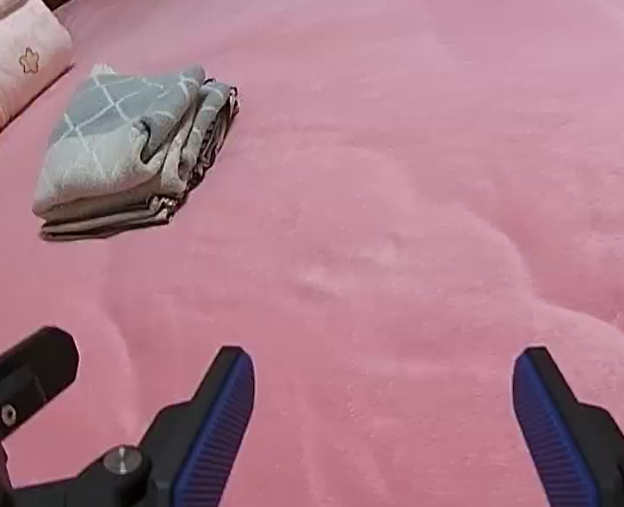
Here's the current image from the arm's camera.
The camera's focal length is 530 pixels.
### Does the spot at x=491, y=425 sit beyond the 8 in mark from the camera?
yes

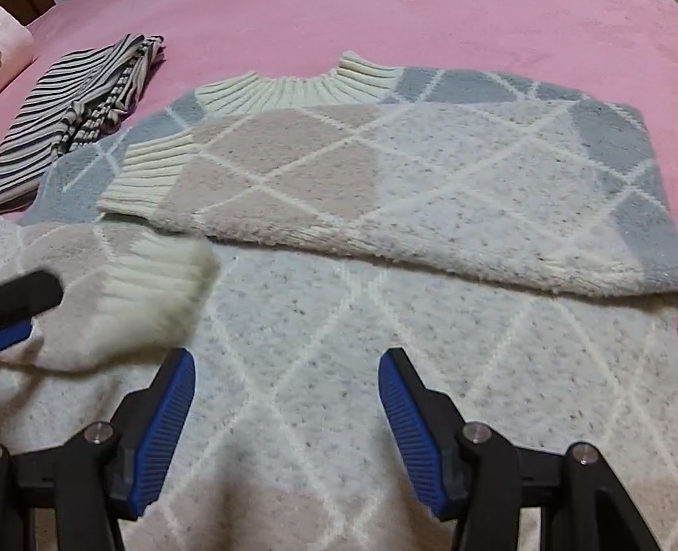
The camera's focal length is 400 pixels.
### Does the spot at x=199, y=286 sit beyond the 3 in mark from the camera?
yes

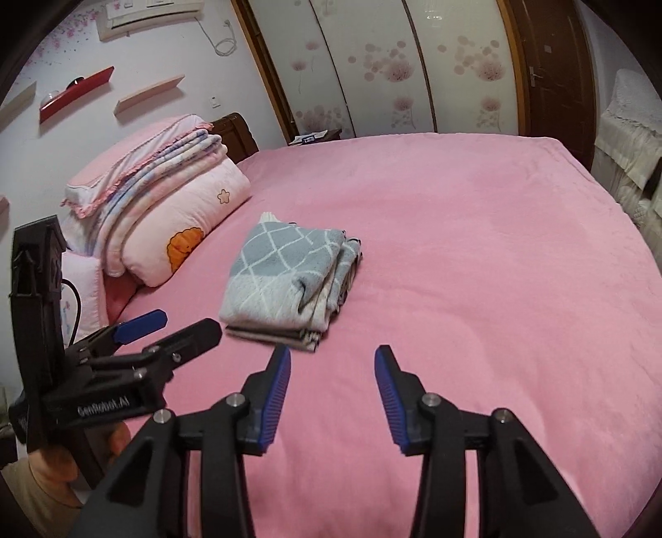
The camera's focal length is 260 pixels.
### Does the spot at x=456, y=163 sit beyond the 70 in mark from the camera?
no

